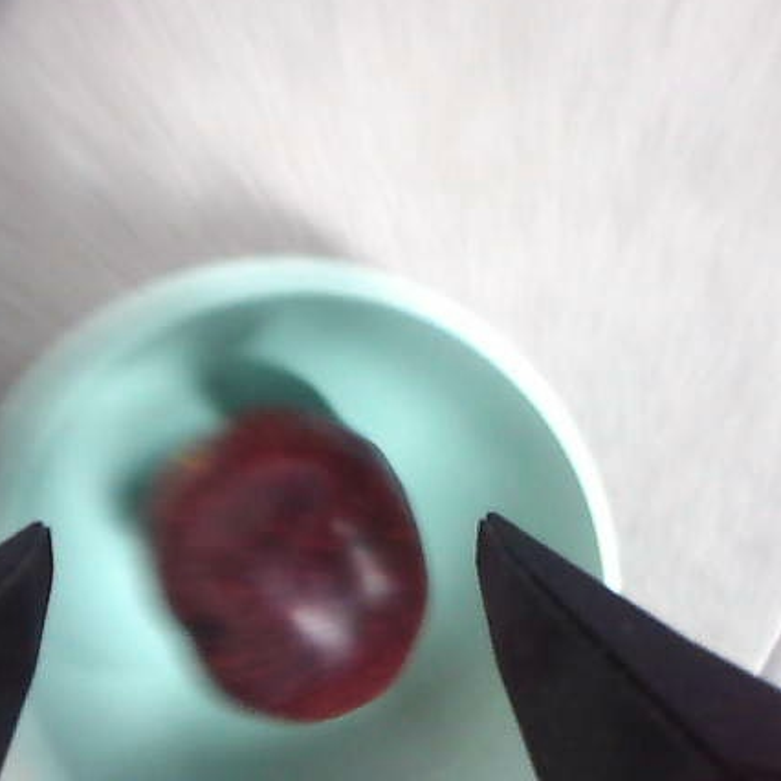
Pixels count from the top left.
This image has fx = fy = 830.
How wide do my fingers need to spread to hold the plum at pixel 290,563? about 48 mm
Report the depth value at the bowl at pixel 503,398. about 159 mm
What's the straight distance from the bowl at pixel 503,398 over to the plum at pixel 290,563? about 51 mm
